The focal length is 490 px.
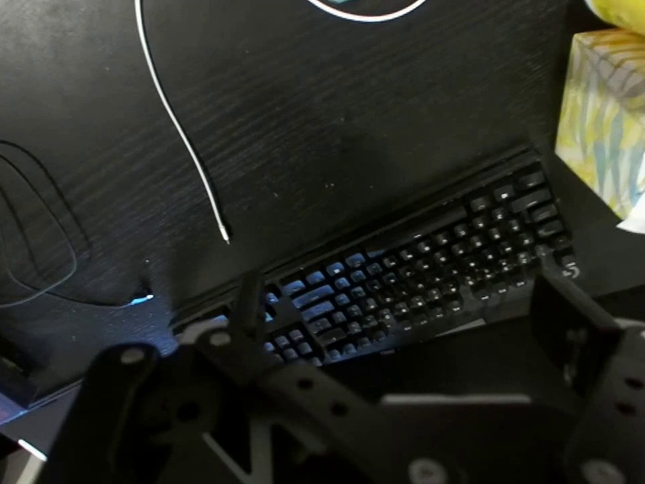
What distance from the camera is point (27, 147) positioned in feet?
1.510

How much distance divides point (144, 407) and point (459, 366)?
1.322 ft

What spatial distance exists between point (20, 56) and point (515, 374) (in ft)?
1.668

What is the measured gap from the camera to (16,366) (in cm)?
61.7

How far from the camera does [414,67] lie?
43.6cm

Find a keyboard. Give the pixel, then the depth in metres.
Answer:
(412, 269), 0.514 metres

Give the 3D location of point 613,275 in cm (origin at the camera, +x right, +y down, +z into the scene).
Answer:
(33.5, 3.8, 57.9)

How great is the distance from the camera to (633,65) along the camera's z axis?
0.352m

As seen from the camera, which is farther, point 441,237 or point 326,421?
point 441,237

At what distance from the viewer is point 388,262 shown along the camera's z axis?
1.670 ft

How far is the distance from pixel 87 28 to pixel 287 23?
167mm

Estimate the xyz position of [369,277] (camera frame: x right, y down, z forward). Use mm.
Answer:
(50, 38, 521)

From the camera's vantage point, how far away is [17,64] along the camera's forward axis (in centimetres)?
41.8

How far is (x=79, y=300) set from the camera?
564 mm

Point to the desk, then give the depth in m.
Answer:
[292, 134], 0.465 m

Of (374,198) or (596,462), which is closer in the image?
(596,462)

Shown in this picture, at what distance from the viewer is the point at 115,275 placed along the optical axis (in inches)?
21.52

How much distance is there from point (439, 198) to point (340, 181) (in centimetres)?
9.9

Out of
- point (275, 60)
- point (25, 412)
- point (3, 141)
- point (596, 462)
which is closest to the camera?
point (596, 462)
